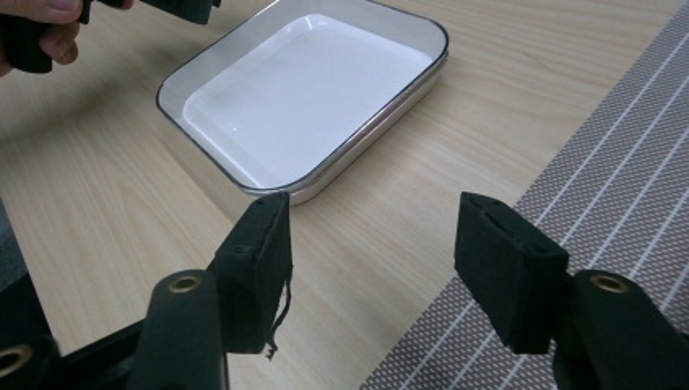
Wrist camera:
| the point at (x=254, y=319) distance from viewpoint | 71 millimetres |
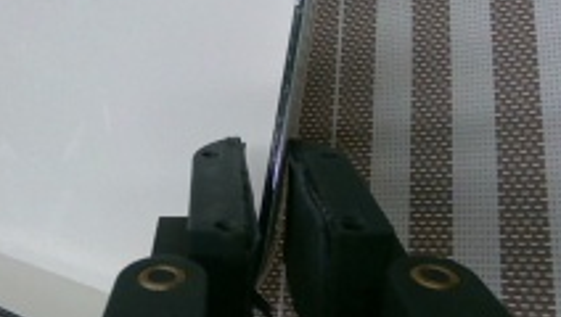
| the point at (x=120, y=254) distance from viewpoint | 141 millimetres |
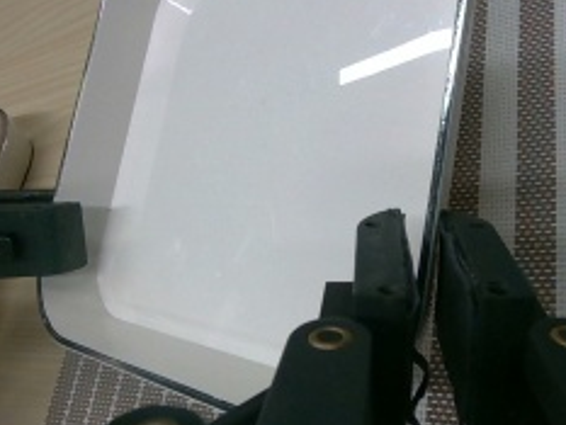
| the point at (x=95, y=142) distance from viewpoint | 206 millimetres |
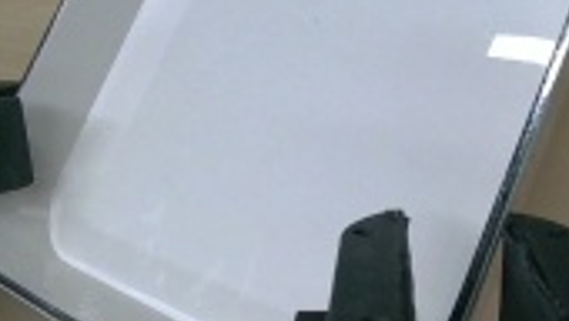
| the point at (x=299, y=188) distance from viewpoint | 170 millimetres |
